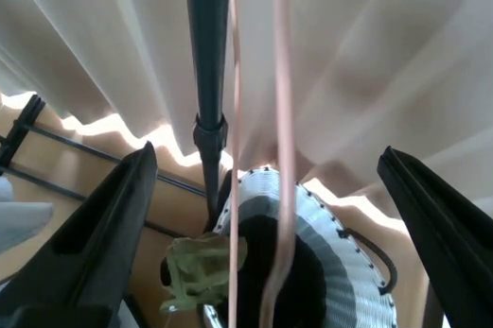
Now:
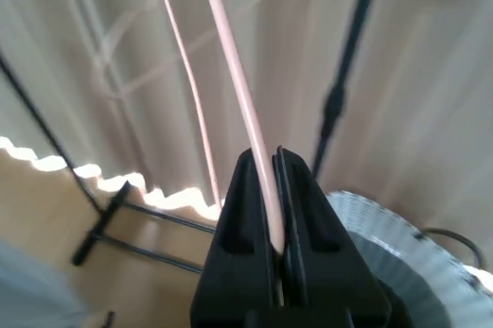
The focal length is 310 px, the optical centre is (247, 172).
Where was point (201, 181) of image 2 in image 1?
[126, 108]
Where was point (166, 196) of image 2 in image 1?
[83, 123]
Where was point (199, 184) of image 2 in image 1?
[124, 111]
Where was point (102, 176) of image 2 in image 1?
[2, 91]
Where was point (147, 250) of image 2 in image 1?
[63, 187]
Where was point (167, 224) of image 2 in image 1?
[88, 156]
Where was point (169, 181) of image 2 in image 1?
[85, 107]
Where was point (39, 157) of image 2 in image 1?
out of view
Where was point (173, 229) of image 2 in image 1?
[96, 163]
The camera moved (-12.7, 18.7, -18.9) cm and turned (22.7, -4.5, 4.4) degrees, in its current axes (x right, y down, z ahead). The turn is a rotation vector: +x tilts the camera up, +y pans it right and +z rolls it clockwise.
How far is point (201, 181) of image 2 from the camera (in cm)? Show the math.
In image 1: (126, 108)
Lens distortion: small
With the camera's turn undone = (126, 108) rotated by (-22.7, 4.5, -4.4) degrees = (153, 241)
Shift in y = 241 - 181 = 60 px
Pixels from centre = 241 - 172 = 69 px
Depth = (focal length * move down - pixels from centre * move ahead) / shift = (310 * 18.7 - 69 * (-18.9)) / 60 = (5797 - (-1304.1)) / 60 = 7101.1 / 60 = 118.4 cm
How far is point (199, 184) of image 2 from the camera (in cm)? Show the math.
In image 1: (124, 111)
Lens distortion: small
With the camera's turn undone = (124, 111) rotated by (-22.7, 4.5, -4.4) degrees = (151, 244)
Shift in y = 244 - 184 = 60 px
Pixels from centre = 244 - 172 = 72 px
Depth = (focal length * move down - pixels from centre * move ahead) / shift = (310 * 18.7 - 72 * (-18.9)) / 60 = (5797 - (-1360.8)) / 60 = 7157.8 / 60 = 119.3 cm
